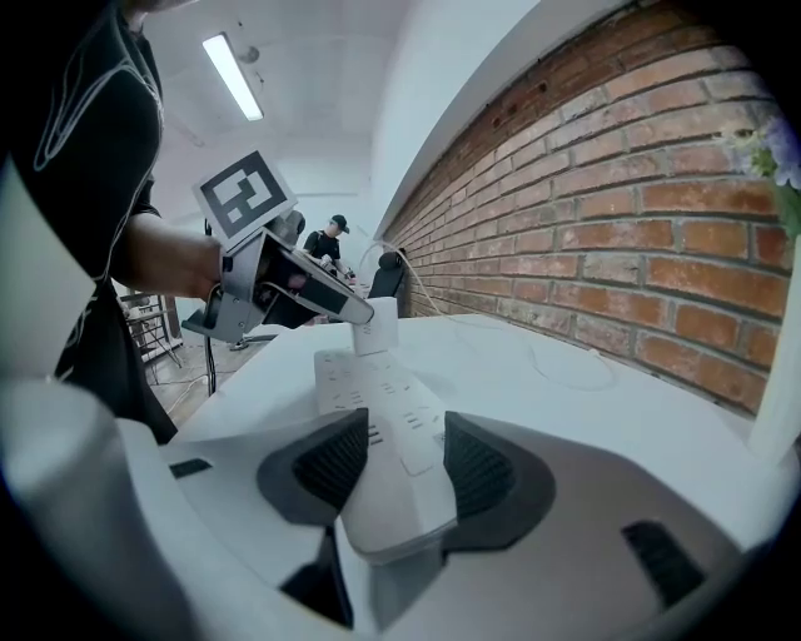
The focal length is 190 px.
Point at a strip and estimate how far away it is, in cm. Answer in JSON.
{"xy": [382, 420], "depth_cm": 13.2}
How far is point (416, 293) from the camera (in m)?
1.286
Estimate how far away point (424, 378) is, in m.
0.234
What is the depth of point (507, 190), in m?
0.426
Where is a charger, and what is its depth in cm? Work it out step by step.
Position in the image: (373, 329)
Endpoints: (374, 298), (374, 352)
Size in the image = 352 - 298 = 54 px
Physical size ≈ 6.5 cm
Distance = focal length × physical size / size in the image = 190 × 6.5 / 54 = 22.9 cm
